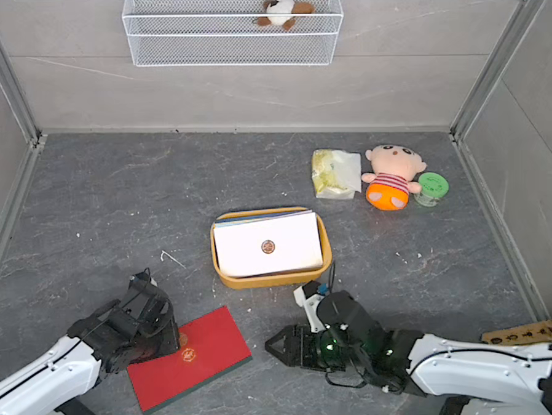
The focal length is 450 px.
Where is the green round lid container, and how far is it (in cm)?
(434, 186), 104.9 cm
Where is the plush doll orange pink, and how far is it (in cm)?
(390, 184), 104.3 cm
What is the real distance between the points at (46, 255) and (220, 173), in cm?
44.9
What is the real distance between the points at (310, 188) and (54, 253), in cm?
61.7
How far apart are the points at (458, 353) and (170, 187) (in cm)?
72.4
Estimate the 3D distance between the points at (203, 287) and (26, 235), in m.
0.43
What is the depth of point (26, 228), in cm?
104.1
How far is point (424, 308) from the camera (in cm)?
91.3
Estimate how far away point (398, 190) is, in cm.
103.1
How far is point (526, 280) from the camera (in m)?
1.00
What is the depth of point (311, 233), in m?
0.96
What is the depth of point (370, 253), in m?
0.99
